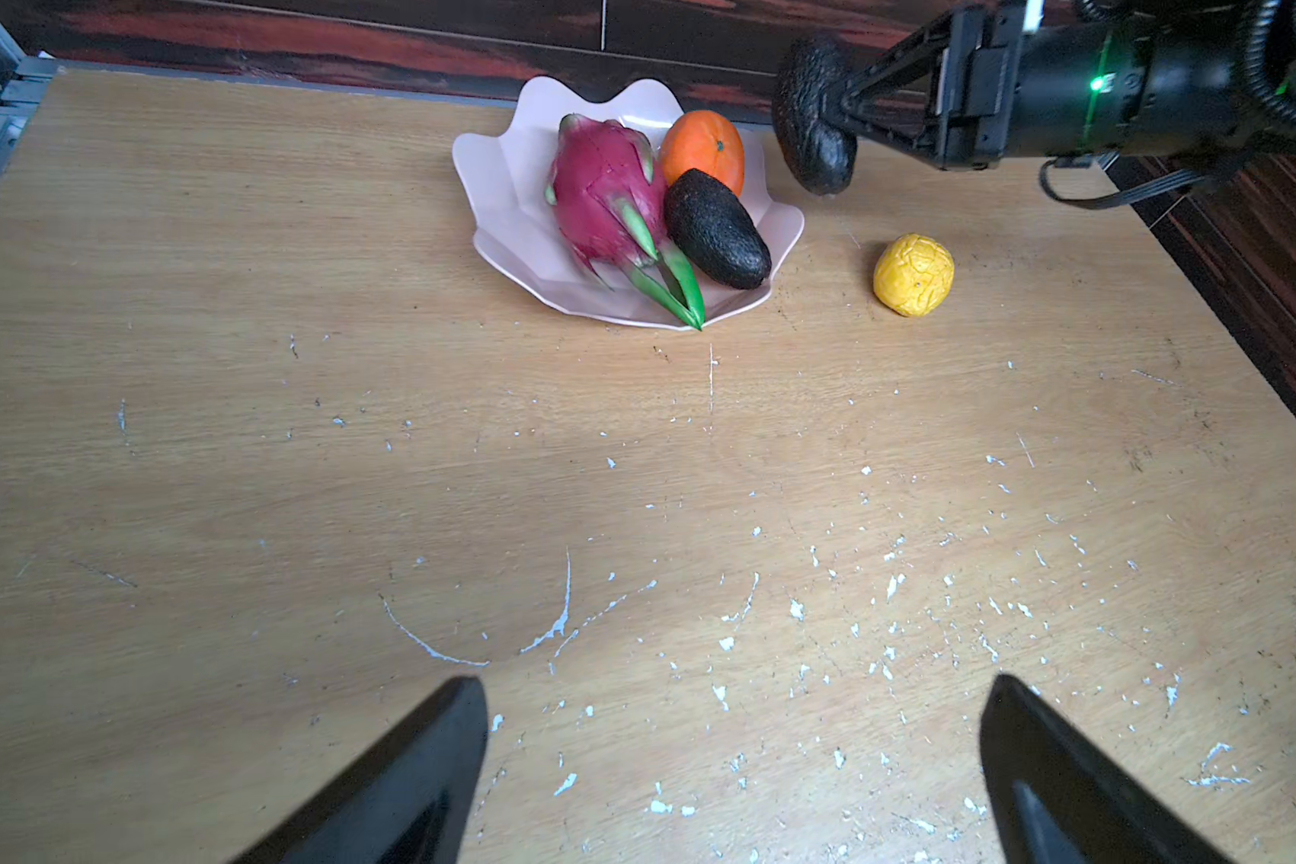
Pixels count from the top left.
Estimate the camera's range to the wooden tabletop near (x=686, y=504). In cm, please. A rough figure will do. ~34 cm.
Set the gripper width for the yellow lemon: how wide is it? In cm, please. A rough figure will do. ~7 cm.
